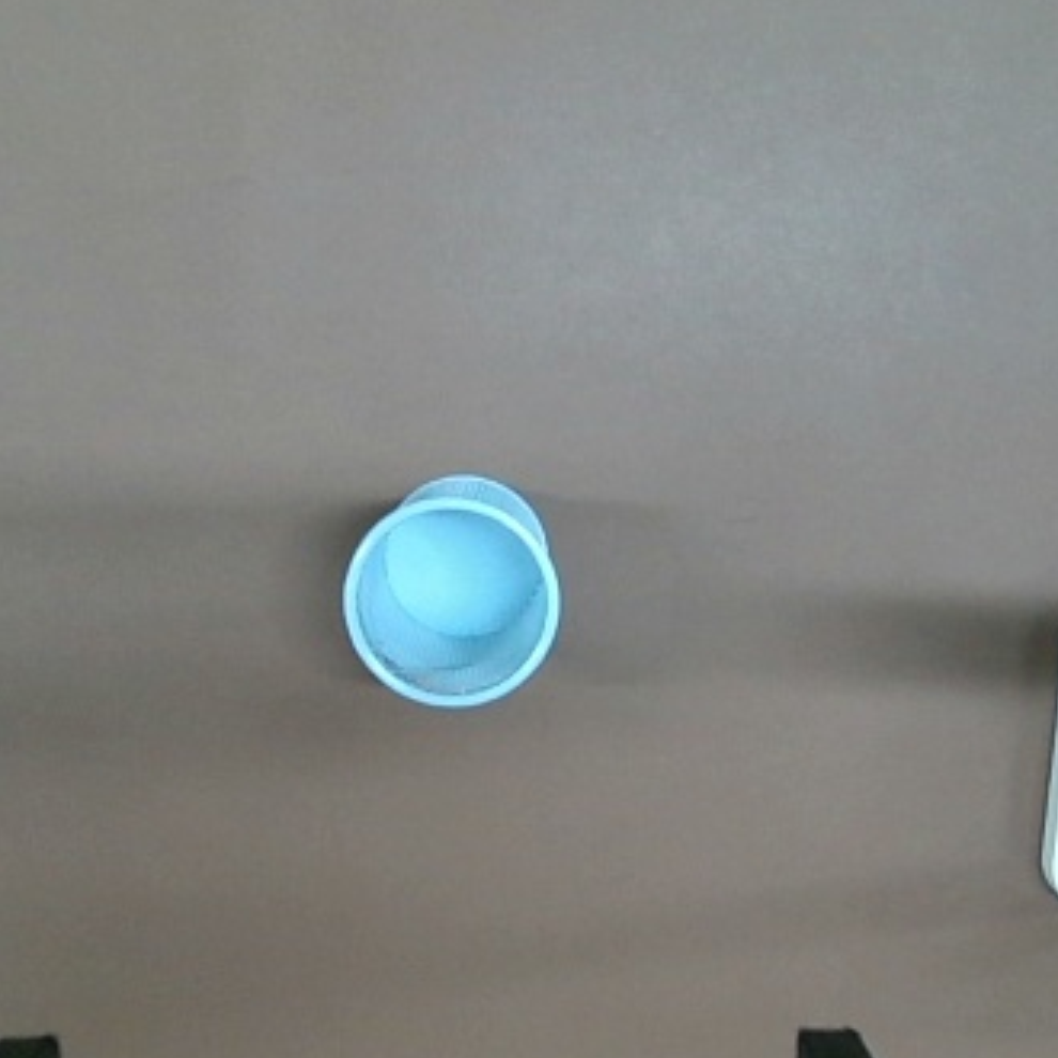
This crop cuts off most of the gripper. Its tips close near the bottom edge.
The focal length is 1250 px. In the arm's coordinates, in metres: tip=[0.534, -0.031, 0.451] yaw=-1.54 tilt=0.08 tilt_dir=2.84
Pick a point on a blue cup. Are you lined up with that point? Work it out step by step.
Blue cup: at (453, 597)
Going straight down, the gripper lands at: (507, 549)
Error right in the image ≈ -0.026 m
Error up in the image ≈ -0.024 m
Image right, in the arm's axes = (cos(yaw), sin(yaw)) = (cos(-1.54), sin(-1.54)) = (0.031, -1.000)
Image up, in the arm's axes = (-sin(yaw), cos(yaw)) = (1.000, 0.031)
Move = error right × image right + error up × image up = -0.026 × (0.031, -1.000) + (-0.024) × (1.000, 0.031) = (-0.025, 0.025) m
Target = tip + move = (0.534, -0.031) + (-0.025, 0.025) = (0.509, -0.006) m
Distance to move = √((-0.025)² + 0.025²) = 0.035 m
Lined up (within 0.02 m)? 0.035 ≥ 0.02, so no
